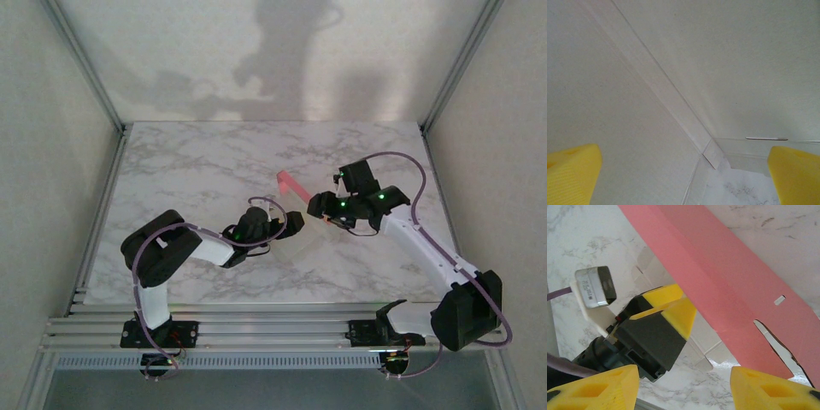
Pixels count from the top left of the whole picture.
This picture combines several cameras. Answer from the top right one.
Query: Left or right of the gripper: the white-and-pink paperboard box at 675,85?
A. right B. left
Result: B. left
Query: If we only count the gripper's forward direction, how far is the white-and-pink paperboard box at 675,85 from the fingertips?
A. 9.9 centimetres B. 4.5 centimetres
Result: A. 9.9 centimetres
